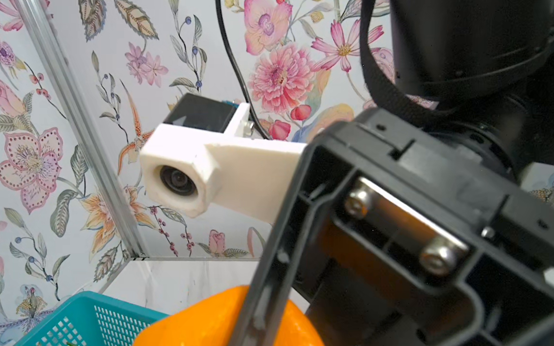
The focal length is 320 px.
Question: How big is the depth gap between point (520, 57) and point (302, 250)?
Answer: 5.7 centimeters.

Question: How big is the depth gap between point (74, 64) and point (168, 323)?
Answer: 61.7 centimeters.

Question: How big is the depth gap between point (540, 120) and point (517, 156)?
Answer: 2.3 centimeters.

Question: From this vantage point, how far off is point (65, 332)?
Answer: 50.5 centimeters.

